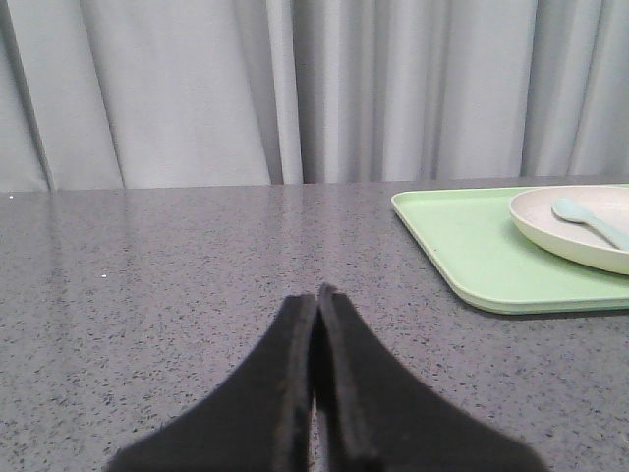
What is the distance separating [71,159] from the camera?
2.076 ft

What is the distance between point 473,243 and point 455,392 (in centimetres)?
21.2

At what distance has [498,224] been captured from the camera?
487mm

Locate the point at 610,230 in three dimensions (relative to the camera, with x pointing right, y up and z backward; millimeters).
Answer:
(266, -15, -438)

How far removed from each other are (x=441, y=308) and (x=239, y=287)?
150 mm

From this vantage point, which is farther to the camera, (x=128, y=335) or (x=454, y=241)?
(x=454, y=241)

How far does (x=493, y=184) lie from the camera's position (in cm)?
65.1

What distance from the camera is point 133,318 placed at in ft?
1.080

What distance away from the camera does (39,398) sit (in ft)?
0.830

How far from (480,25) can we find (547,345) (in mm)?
461

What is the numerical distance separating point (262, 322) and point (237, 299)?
3.8 cm

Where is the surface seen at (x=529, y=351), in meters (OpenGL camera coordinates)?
(0.125, -0.080, -0.285)

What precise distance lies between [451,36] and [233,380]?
64.3cm

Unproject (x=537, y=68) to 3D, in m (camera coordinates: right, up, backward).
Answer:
(0.299, 0.197, -0.656)

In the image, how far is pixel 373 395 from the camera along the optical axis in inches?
2.84

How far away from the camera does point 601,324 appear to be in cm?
31.1

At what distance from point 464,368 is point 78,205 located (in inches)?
19.52

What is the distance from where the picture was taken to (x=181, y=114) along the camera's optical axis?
2.062 feet

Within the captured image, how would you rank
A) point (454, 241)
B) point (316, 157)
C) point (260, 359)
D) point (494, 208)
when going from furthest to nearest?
point (316, 157) → point (494, 208) → point (454, 241) → point (260, 359)

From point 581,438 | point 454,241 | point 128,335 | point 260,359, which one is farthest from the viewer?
point 454,241

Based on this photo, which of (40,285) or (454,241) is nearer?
(40,285)

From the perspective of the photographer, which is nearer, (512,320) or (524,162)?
(512,320)

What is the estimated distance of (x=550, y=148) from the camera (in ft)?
2.227
